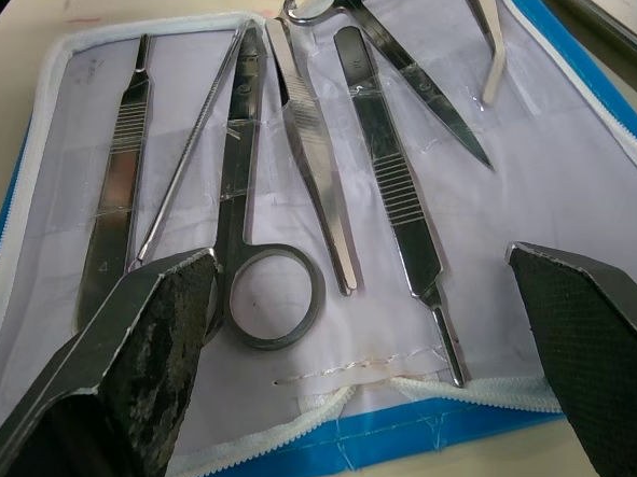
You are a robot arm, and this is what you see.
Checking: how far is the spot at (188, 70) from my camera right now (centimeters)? 15.2 cm from the camera.
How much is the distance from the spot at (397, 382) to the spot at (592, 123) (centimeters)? approx 9.0 cm
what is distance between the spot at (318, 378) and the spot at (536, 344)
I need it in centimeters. 4.7 cm
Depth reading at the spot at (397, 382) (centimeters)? Approximately 9.0 cm.
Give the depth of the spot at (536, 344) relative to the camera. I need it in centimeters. The spot at (536, 344) sits about 8.9 cm away.
